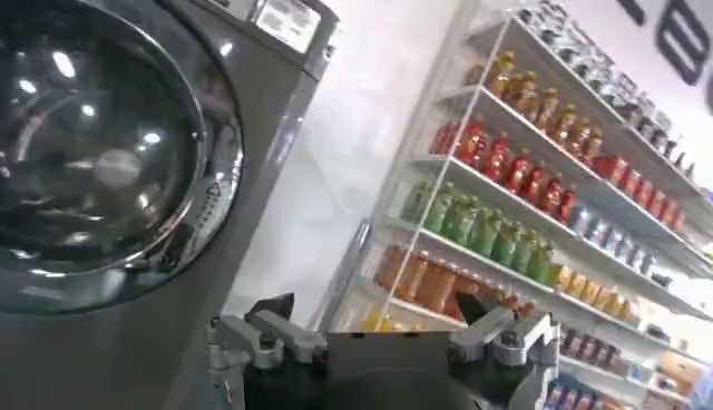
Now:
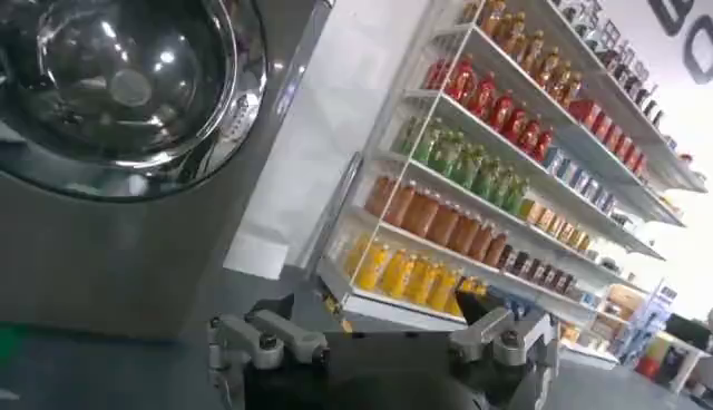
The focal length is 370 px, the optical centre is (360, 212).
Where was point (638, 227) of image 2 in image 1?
[684, 287]
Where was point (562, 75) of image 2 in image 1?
[580, 131]
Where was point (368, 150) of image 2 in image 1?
[375, 218]
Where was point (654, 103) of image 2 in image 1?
[684, 154]
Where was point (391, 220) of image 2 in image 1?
[403, 293]
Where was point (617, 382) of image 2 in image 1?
out of view
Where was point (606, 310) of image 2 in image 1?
[659, 385]
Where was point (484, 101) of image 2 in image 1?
[497, 163]
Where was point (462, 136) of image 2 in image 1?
[477, 200]
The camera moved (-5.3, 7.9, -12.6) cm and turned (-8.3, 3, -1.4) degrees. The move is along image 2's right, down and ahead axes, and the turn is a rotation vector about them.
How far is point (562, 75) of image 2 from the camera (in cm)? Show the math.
In image 1: (580, 131)
Lens distortion: small
Without the rotation = (580, 131) rotated by (8.3, -3, 1.4) degrees = (566, 81)
Shift in y = 81 - 75 = 6 px, too small to triangulate
Depth: about 175.0 cm
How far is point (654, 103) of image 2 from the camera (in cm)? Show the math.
In image 1: (684, 154)
Lens distortion: small
Without the rotation = (684, 154) rotated by (8.3, -3, 1.4) degrees = (663, 109)
Shift in x = 663 - 654 = 9 px, too small to triangulate
Depth: about 220.0 cm
